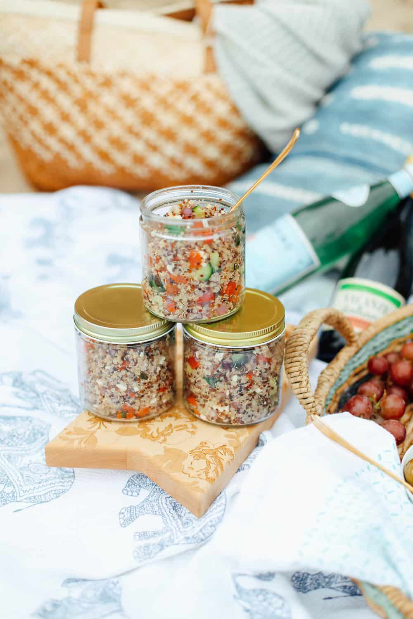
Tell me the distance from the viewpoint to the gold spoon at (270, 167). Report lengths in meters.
The camera is separated from the gold spoon at (270, 167) by 0.62 m.
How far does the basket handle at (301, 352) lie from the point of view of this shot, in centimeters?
The basket handle at (301, 352) sits 67 cm from the camera.
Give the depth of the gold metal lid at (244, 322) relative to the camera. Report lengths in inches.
The estimated depth of the gold metal lid at (244, 322) from the camera is 26 in.
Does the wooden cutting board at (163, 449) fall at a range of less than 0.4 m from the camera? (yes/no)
No
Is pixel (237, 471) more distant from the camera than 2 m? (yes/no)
No
